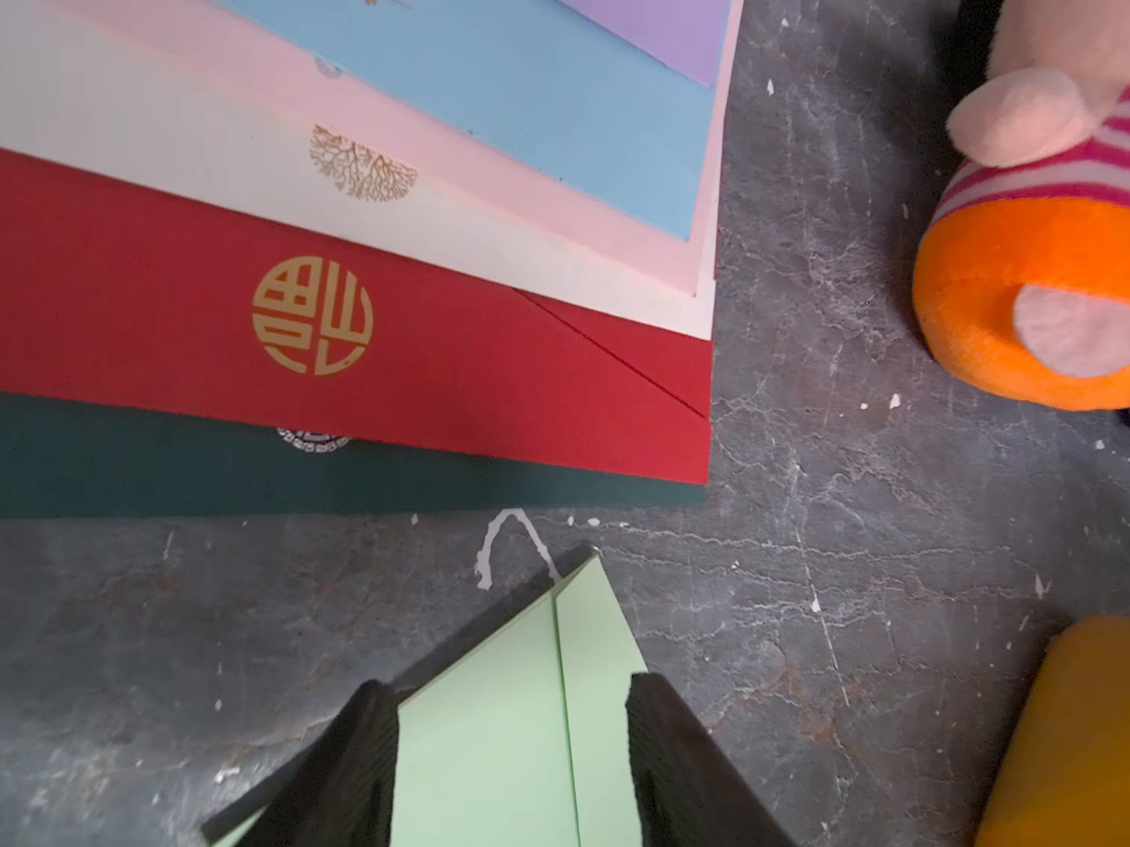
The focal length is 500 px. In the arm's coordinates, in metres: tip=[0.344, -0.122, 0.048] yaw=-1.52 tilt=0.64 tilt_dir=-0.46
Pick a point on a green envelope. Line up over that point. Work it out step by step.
Green envelope: at (488, 776)
Going straight down, the gripper lands at: (463, 649)
Gap right in the picture ≈ 0.007 m
Gap up in the picture ≈ -0.031 m
Picture right, in the arm's axes = (cos(yaw), sin(yaw)) = (cos(-1.52), sin(-1.52)) = (0.051, -0.999)
Picture up, in the arm's axes = (-sin(yaw), cos(yaw)) = (0.999, 0.051)
Move = gap right · picture right + gap up · picture up = 0.007 · (0.051, -0.999) + (-0.031) · (0.999, 0.051) = (-0.031, -0.009) m
Goal = tip + move = (0.344, -0.122) + (-0.031, -0.009) = (0.313, -0.131) m
Distance to move = √((-0.031)² + (-0.009)²) = 0.032 m
Lined up before the move (within 0.02 m)? 0.032 ≥ 0.02, so no
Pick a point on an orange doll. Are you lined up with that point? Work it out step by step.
Orange doll: at (1054, 295)
Going straight down, the gripper lands at: (463, 649)
Gap right in the picture ≈ 0.154 m
Gap up in the picture ≈ 0.087 m
Picture right, in the arm's axes = (cos(yaw), sin(yaw)) = (cos(-1.52), sin(-1.52)) = (0.051, -0.999)
Picture up, in the arm's axes = (-sin(yaw), cos(yaw)) = (0.999, 0.051)
Move = gap right · picture right + gap up · picture up = 0.154 · (0.051, -0.999) + 0.087 · (0.999, 0.051) = (0.095, -0.149) m
Goal = tip + move = (0.344, -0.122) + (0.095, -0.149) = (0.439, -0.271) m
Distance to move = √(0.095² + (-0.149)²) = 0.177 m
Lined up (within 0.02 m)? 0.177 ≥ 0.02, so no
